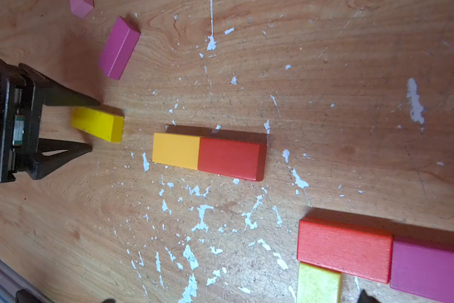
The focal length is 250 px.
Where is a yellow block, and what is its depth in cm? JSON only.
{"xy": [319, 281], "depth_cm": 17.8}
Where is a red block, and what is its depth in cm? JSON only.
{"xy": [344, 247], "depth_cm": 16.9}
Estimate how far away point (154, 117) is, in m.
0.282
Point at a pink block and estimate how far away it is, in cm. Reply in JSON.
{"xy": [123, 38], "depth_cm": 28.3}
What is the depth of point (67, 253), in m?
0.381
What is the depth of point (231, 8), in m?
0.230
